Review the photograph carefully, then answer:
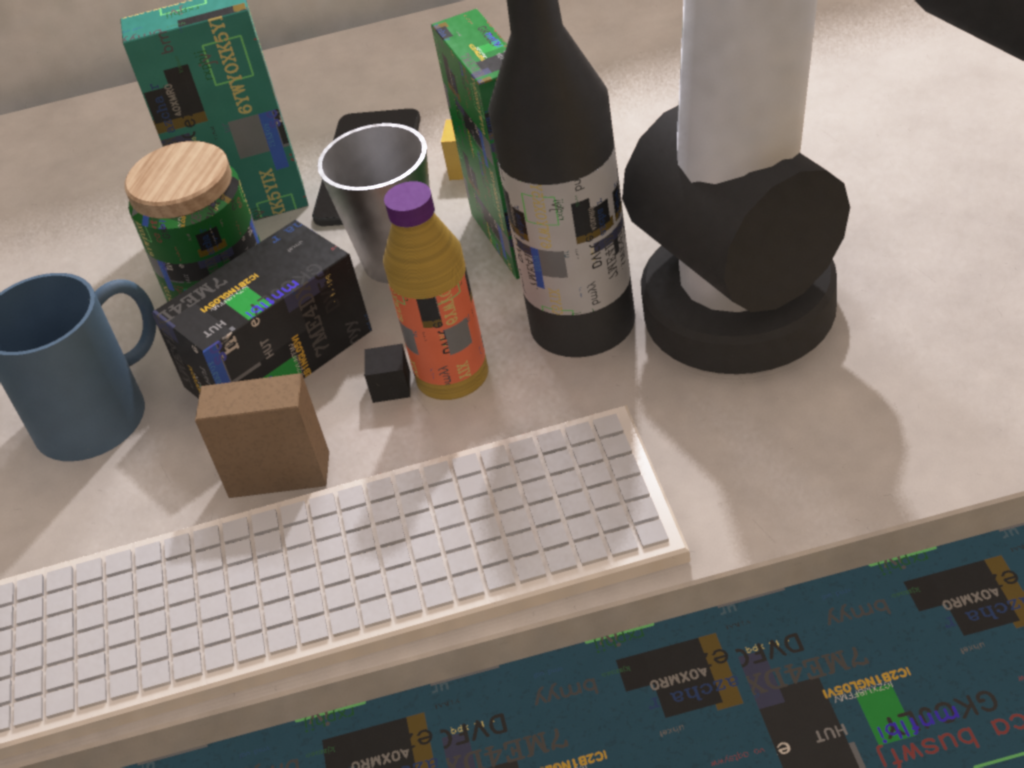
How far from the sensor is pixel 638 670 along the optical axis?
1.831 m

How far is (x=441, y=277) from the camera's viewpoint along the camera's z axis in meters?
0.918

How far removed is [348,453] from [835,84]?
0.527m

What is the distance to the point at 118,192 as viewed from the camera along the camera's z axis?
4.048 ft

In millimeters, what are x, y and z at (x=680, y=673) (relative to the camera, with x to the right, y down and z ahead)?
(213, 367, 1818)

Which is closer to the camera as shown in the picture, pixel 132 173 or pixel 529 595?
pixel 529 595

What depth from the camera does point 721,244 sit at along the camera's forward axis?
0.884m

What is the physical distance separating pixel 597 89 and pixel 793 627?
1.122 meters

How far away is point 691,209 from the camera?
35.60 inches

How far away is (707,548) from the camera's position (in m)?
0.866

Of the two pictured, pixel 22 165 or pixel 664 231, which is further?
pixel 22 165

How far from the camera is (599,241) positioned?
93.7cm

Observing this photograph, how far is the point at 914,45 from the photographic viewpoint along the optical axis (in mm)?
1211

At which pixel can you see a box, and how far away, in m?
[266, 312], 0.974 m

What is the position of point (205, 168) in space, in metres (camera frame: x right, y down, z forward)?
(-0.219, -0.154, 1.025)

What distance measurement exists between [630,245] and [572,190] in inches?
7.32

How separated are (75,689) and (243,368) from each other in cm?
24.6

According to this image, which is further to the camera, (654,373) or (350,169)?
(350,169)
